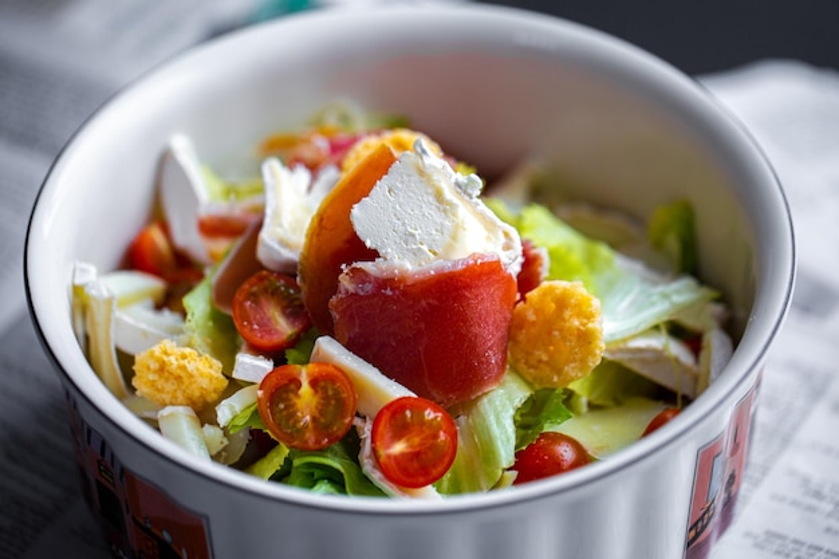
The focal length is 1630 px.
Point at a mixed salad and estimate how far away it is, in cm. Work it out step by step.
Position in the image: (394, 318)
Edge pixels: (73, 296), (727, 339)
Span in pixels = √((727 − 73)² + (339 − 296)²) = 655 px
Actual span ≈ 17.9 cm
Depth = focal length × actual span / span in pixels = 1630 × 17.9 / 655 = 44.5 cm
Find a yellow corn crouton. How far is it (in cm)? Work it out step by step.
Position in the image: (556, 334)
Edge pixels: (538, 386), (575, 282)
Span in pixels = √((575 − 538)² + (386 − 282)²) = 110 px
Actual span ≈ 3.0 cm
Depth = focal length × actual span / span in pixels = 1630 × 3.0 / 110 = 44.5 cm
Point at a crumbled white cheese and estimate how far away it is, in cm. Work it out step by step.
Position in the image: (432, 215)
Edge pixels: (365, 197), (520, 240)
Span in pixels = √((520 − 365)² + (240 − 197)²) = 161 px
Actual span ≈ 4.2 cm
Depth = focal length × actual span / span in pixels = 1630 × 4.2 / 161 = 42.5 cm
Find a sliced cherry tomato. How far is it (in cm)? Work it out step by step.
Position in the image: (307, 405)
Edge pixels: (256, 400), (354, 409)
Span in pixels = √((354 − 256)² + (409 − 400)²) = 98 px
Actual span ≈ 2.5 cm
Depth = focal length × actual span / span in pixels = 1630 × 2.5 / 98 = 41.6 cm
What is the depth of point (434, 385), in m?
0.436
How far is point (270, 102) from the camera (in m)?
0.552
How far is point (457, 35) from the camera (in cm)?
55.3
